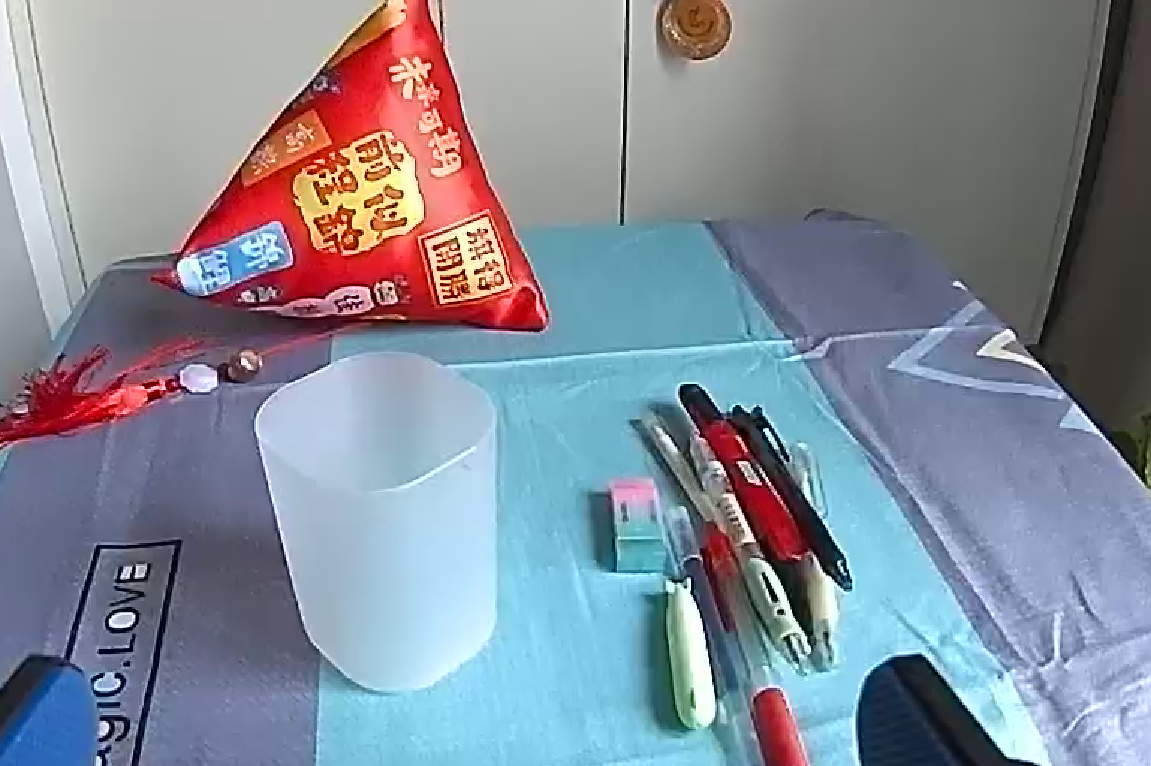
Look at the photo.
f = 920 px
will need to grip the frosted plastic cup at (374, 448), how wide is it 7 cm
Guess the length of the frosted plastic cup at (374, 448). 11 cm
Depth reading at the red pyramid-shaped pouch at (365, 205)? 45 cm
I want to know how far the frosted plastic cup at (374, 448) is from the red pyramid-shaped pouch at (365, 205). 18 cm
